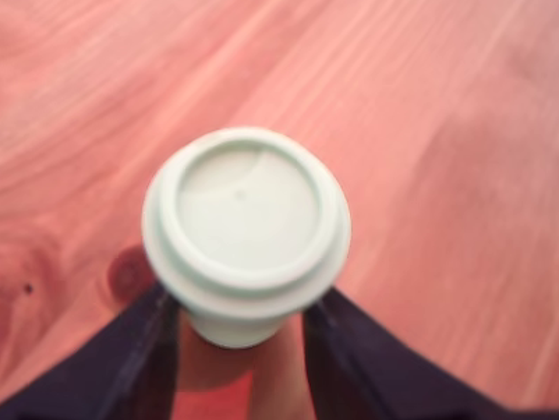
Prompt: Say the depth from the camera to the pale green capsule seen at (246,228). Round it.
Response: That's 11 cm.

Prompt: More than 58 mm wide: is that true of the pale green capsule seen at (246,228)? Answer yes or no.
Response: no

